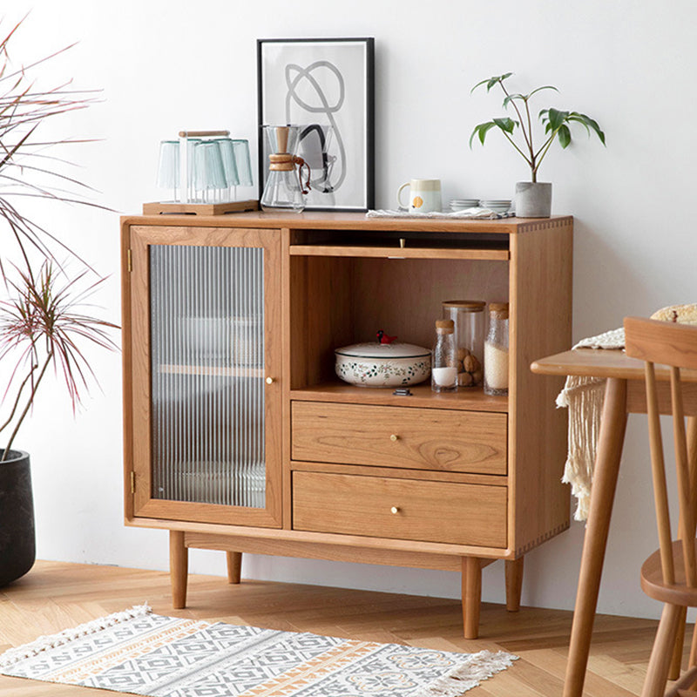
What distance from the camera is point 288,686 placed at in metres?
4.56

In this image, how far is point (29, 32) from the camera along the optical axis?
6103 millimetres

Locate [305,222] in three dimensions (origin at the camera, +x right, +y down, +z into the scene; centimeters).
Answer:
(-11, -32, 499)

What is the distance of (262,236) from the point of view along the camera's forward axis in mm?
5078

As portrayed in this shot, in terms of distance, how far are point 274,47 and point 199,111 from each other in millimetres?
360

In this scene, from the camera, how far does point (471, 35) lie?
5.34 meters

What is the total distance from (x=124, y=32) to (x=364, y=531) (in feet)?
5.97

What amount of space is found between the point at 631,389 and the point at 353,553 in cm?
162

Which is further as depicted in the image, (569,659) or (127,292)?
(127,292)

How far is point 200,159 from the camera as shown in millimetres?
5457

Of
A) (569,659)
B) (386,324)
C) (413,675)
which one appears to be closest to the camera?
(569,659)

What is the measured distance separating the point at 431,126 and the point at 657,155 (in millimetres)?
678

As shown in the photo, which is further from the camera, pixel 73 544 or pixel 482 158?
pixel 73 544

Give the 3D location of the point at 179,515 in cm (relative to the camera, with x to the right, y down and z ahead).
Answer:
(-46, 46, 541)

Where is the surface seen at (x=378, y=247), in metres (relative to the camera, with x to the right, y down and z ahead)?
(0.08, -0.25, 4.91)

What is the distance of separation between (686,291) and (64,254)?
6.78 feet

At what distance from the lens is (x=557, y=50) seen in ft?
17.1

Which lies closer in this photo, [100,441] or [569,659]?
[569,659]

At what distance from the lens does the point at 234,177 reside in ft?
18.2

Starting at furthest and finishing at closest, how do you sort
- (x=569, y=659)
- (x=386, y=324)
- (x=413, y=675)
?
1. (x=386, y=324)
2. (x=413, y=675)
3. (x=569, y=659)

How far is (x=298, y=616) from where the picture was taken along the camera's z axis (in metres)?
5.41

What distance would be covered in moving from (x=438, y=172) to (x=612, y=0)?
0.71 meters

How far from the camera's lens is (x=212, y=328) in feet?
17.3
